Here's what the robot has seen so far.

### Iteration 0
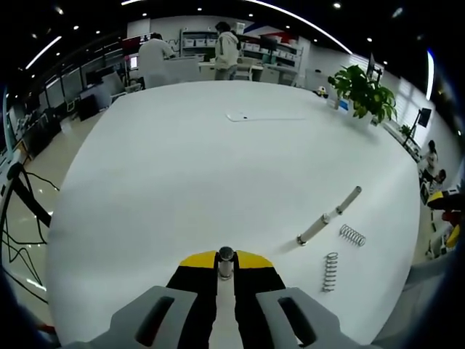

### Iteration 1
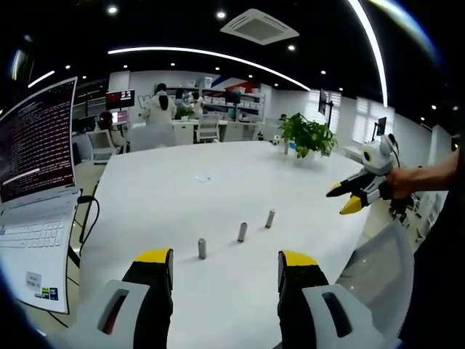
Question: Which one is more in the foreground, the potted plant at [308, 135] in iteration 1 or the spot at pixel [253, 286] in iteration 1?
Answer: spot at pixel [253, 286] in iteration 1

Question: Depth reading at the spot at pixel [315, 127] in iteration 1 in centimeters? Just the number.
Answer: 78

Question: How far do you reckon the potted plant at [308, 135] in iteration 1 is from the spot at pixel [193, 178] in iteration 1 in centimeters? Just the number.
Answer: 69

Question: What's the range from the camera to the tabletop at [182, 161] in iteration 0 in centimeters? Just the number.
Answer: 26

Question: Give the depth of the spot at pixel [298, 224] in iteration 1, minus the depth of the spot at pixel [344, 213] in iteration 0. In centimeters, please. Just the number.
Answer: 22

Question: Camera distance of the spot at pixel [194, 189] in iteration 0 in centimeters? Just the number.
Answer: 22

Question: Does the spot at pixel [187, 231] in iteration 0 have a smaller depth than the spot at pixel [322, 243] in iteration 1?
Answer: Yes.

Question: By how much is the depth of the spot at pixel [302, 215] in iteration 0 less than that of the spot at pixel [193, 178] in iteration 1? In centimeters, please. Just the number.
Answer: 45

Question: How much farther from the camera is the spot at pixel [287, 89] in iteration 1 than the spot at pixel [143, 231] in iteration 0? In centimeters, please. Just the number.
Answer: 572

